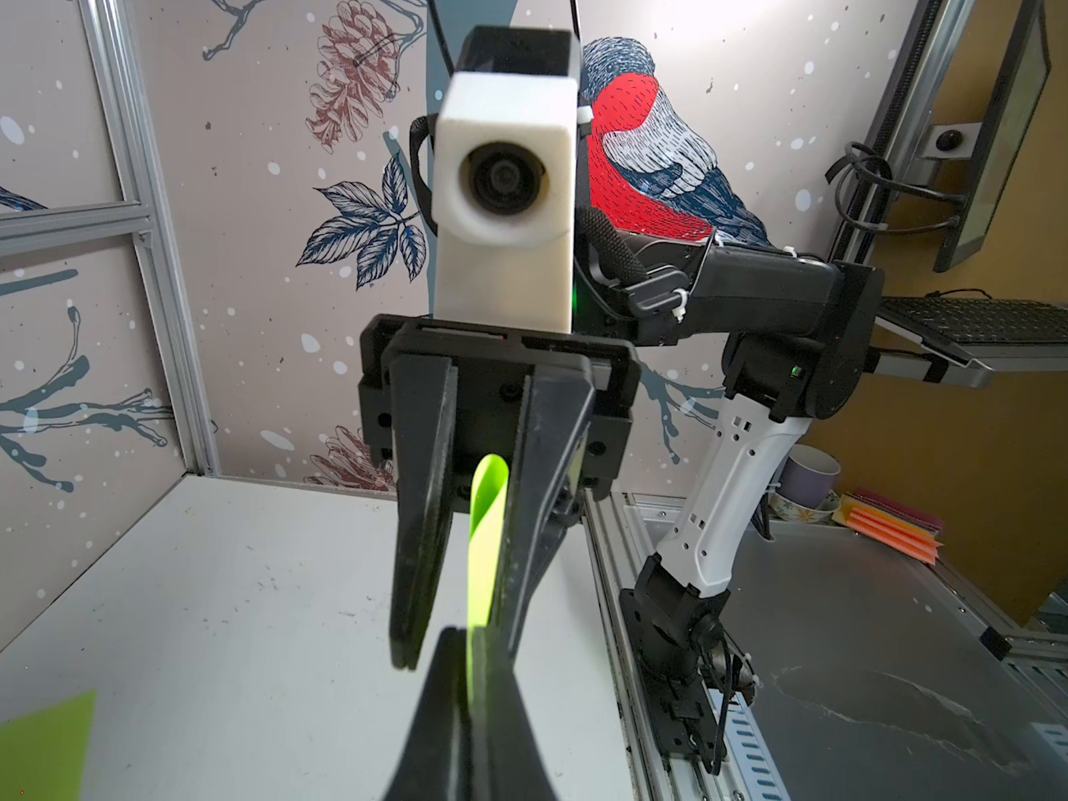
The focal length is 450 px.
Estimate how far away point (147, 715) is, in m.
0.47
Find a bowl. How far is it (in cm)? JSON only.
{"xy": [795, 512], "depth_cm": 78.1}
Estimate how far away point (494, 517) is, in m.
0.12
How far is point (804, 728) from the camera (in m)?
0.50
